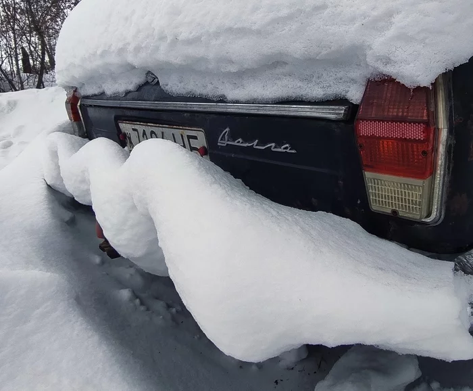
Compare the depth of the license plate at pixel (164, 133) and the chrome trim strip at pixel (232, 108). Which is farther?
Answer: The license plate.
